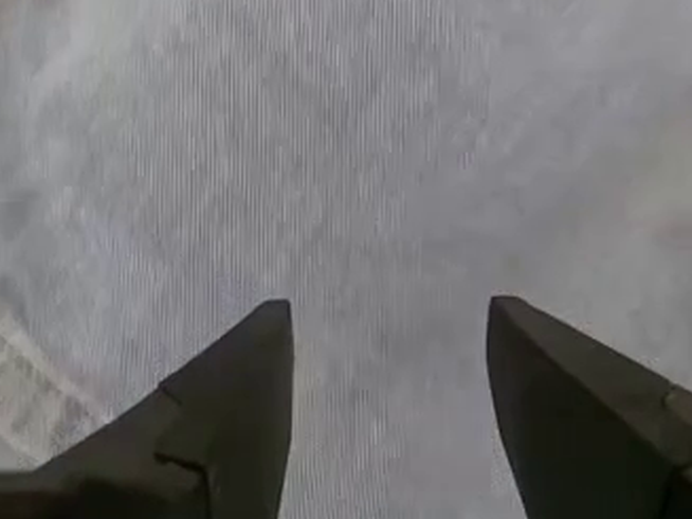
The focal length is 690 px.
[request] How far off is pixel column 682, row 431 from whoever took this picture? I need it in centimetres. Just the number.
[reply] 6.7
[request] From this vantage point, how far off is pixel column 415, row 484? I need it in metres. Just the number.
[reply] 0.157
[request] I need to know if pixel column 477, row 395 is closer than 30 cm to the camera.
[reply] Yes
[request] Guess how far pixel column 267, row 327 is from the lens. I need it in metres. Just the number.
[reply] 0.093
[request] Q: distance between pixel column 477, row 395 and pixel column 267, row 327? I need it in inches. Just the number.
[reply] 3.3
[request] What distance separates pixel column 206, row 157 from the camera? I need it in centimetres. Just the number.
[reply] 15.8
